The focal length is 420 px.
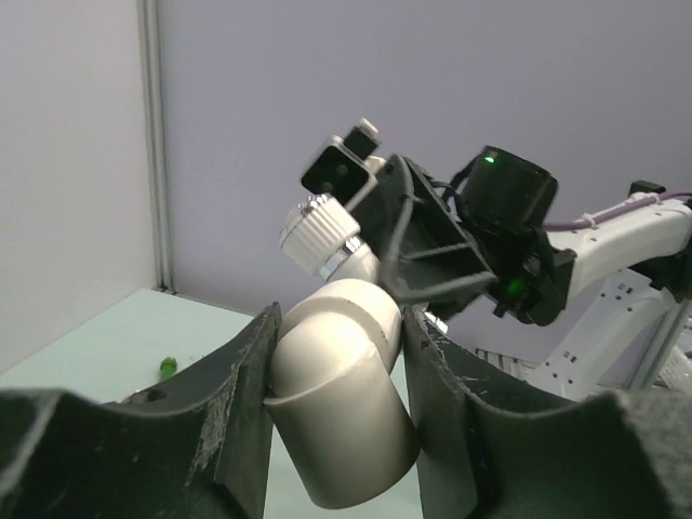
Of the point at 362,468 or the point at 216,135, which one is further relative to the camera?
the point at 216,135

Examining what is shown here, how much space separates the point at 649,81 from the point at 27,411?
818 millimetres

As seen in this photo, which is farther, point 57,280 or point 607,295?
point 57,280

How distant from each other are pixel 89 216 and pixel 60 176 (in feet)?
0.308

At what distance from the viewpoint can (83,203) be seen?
734 millimetres

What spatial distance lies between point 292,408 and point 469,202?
0.248 metres

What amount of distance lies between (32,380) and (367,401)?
0.747 meters

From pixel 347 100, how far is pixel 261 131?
7.14 inches

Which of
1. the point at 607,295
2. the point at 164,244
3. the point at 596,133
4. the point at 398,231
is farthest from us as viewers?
the point at 164,244

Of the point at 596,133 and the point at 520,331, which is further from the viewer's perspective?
the point at 520,331

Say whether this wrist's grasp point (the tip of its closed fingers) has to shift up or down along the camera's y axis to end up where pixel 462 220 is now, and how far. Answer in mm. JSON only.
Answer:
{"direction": "up", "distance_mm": 50}

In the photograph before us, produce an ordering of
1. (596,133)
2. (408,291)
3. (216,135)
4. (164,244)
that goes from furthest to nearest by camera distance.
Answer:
(164,244), (216,135), (596,133), (408,291)

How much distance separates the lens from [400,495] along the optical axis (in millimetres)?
549

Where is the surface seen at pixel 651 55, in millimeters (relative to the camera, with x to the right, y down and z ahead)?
(448, -307, 621)

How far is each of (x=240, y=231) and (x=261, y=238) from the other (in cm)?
4.8

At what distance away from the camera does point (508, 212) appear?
0.310 m

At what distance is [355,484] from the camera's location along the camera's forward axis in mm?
108

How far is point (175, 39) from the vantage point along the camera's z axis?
78.9 centimetres

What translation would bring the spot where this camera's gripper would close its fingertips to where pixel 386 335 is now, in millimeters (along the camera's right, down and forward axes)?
(13, 5, -17)

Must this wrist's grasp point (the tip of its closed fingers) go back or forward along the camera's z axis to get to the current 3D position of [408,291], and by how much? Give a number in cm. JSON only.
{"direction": "forward", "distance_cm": 5.5}

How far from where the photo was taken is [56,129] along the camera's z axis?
655mm

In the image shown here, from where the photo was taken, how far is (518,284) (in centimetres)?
34.2

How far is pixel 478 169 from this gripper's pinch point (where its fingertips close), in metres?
0.216

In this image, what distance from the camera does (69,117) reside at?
673 mm

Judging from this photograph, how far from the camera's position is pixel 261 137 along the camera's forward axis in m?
0.816

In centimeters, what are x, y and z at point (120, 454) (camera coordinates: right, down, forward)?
(-2.6, 2.2, 4.8)

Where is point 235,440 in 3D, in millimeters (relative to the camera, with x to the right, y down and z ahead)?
(-22, 35, 82)
